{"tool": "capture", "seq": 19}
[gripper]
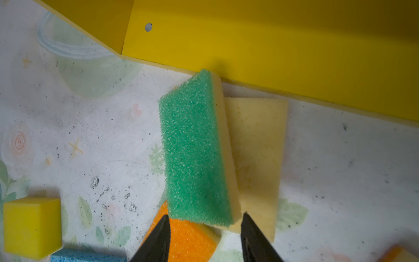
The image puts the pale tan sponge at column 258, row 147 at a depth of 12.9 centimetres.
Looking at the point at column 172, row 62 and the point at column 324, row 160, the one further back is the point at column 172, row 62.
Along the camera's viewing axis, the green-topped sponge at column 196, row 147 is 12.1 centimetres out.
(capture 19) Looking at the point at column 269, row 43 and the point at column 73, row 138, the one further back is the point at column 73, row 138.
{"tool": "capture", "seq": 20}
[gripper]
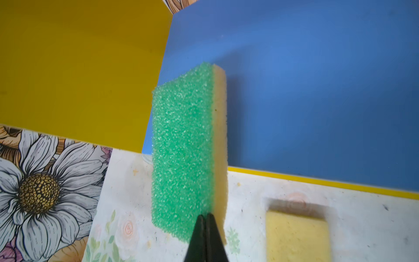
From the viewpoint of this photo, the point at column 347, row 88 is 8.9 centimetres away.
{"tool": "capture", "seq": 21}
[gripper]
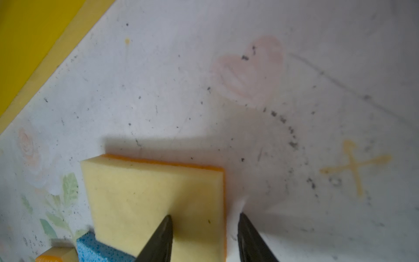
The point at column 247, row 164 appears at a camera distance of 8.8 centimetres.
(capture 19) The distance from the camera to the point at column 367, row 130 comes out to 12.4 centimetres.
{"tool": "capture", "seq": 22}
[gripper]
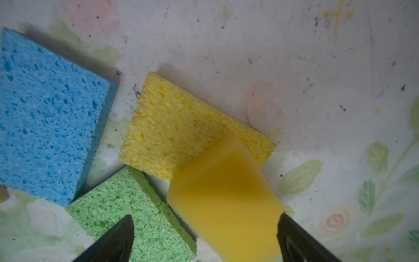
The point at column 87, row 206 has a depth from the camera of 13.3 centimetres.
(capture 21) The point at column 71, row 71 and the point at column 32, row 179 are 18.2 centimetres apart.
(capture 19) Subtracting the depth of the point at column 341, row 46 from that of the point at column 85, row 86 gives 9.4 centimetres.
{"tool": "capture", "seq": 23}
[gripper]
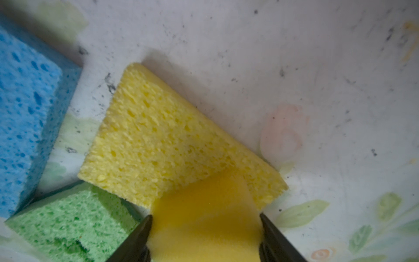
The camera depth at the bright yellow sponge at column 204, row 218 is 7.5 centimetres.
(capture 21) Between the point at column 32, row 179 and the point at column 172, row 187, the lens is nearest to the point at column 172, row 187.
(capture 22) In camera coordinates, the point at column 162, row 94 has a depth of 11.4 centimetres.
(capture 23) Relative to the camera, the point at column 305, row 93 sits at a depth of 9.3 centimetres.
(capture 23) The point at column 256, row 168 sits 9.4 centimetres from the camera.
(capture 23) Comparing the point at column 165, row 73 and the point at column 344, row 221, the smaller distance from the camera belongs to the point at column 165, row 73.
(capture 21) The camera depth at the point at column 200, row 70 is 8.7 centimetres.
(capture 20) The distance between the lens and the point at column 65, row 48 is 12.1 centimetres.
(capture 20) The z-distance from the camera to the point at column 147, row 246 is 32.5 centimetres.
